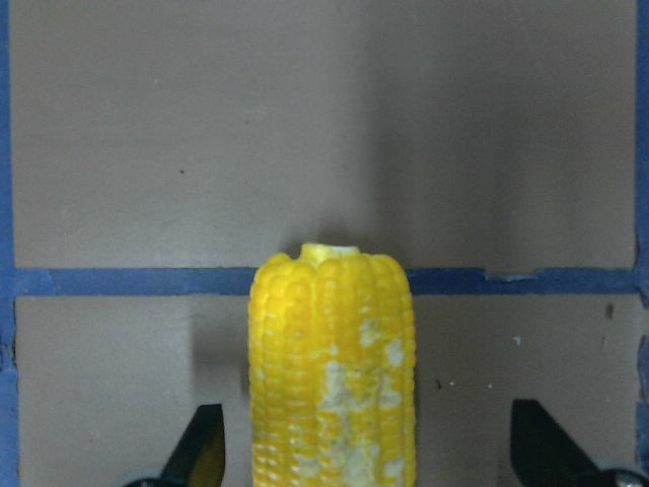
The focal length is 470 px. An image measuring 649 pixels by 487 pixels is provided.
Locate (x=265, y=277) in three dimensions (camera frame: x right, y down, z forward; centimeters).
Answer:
(-2.0, 1.1, 14.4)

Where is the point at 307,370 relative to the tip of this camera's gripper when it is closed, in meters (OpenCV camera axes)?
(-0.018, -0.023, -0.030)

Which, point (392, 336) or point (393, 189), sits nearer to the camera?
point (392, 336)

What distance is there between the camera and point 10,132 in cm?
16.4

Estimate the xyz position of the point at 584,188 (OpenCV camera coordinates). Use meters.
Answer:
(0.092, -0.020, 0.169)

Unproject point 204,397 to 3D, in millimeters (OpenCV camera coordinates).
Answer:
(-45, 55, 168)

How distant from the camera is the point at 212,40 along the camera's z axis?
165 millimetres

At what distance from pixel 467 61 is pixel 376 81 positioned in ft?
0.11

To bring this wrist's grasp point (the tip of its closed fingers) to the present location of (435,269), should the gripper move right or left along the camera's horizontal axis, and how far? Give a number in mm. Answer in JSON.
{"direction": "right", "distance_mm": 26}

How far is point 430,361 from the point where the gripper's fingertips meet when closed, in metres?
0.03

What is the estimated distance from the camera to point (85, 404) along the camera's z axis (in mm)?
167

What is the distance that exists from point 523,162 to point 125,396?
0.542 ft

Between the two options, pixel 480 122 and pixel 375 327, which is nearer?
pixel 375 327

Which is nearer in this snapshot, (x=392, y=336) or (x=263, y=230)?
(x=392, y=336)

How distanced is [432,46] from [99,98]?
0.12 m

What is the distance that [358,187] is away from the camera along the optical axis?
0.549ft

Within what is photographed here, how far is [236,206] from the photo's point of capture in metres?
0.17

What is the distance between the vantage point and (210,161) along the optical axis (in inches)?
6.53

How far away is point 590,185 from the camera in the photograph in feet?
0.55

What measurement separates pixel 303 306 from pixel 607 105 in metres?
0.13

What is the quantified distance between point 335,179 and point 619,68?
11.0 cm

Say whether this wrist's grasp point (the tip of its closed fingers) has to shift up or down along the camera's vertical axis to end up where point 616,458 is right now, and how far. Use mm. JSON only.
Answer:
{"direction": "down", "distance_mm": 21}

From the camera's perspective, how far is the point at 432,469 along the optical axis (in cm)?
17.0

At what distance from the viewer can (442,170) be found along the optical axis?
16.8cm

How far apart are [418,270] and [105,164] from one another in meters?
0.12
